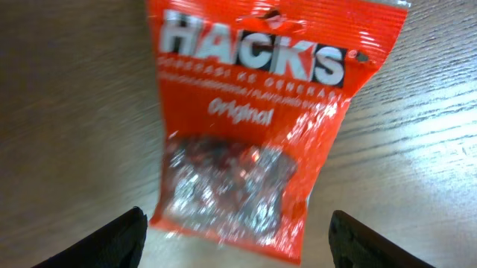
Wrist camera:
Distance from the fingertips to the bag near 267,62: 6.8 centimeters.
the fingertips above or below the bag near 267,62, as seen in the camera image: Below.
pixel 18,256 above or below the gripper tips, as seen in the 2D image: Below.
